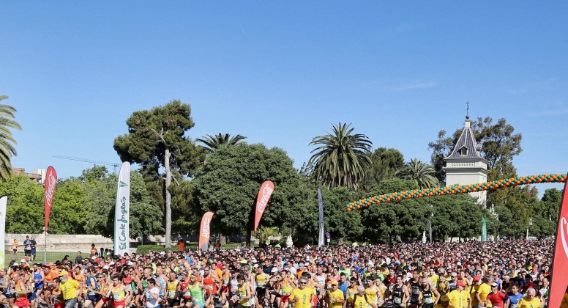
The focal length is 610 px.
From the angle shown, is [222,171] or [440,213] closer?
[222,171]

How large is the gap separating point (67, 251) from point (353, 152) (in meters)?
32.6

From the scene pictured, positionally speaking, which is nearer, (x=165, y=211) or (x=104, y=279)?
(x=104, y=279)

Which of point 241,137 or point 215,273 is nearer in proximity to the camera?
point 215,273

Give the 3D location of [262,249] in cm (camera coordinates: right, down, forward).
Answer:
(-137, 608, 3898)

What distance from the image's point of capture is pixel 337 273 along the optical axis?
65.9ft

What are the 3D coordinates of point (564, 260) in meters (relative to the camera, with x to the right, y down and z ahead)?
(4.56, 1.73, 9.94)

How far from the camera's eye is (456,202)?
253ft

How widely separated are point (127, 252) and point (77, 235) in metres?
33.1

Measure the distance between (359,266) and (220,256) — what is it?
7.32 meters

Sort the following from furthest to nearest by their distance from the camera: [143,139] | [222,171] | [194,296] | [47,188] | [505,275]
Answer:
[143,139] → [222,171] → [47,188] → [505,275] → [194,296]

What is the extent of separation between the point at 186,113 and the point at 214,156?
18613 mm

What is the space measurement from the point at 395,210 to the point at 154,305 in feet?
160

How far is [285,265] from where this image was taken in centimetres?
2278

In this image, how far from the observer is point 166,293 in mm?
17136

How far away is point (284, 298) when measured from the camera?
17.0m

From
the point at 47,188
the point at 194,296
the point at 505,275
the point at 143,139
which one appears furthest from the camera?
the point at 143,139

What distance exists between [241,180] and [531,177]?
23.6 metres

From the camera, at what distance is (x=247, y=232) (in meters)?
49.6

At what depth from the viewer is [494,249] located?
1563 inches

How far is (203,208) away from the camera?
49109mm

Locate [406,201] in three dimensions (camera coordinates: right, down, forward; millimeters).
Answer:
(12658, 4881, 63308)

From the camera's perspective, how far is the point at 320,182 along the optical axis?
71.1 metres
